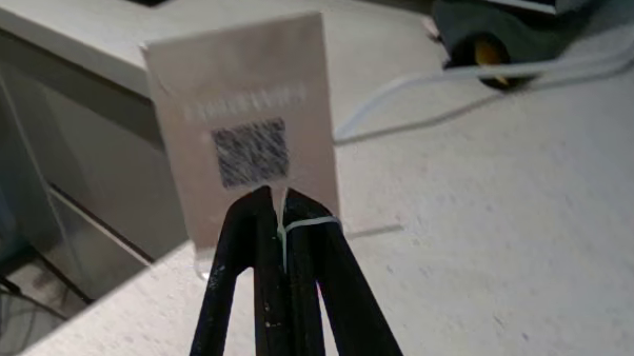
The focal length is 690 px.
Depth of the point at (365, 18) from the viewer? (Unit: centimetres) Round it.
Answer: ~70 centimetres
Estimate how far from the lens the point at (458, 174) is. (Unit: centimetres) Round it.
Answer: ~49 centimetres
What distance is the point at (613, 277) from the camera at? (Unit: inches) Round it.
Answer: ~16 inches
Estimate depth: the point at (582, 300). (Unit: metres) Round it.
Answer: ~0.39 metres
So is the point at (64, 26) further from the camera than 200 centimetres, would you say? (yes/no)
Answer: no
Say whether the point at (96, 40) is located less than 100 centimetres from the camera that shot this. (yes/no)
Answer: yes
